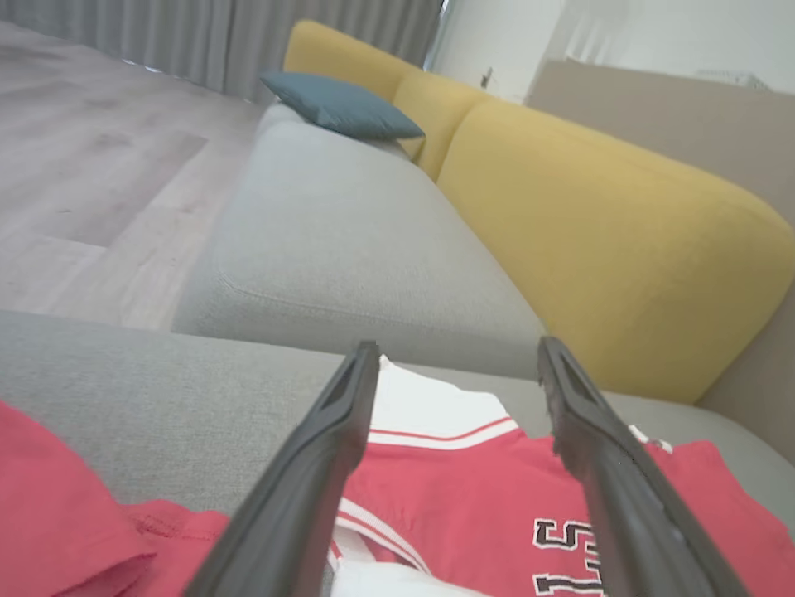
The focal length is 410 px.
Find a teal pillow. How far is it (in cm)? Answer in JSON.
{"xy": [332, 102], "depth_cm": 141.6}
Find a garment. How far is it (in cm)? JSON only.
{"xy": [37, 536], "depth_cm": 15.3}
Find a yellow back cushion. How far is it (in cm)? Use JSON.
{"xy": [644, 254], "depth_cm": 63.1}
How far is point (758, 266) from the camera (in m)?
0.622
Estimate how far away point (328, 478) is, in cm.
7.2
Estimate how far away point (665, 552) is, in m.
0.055
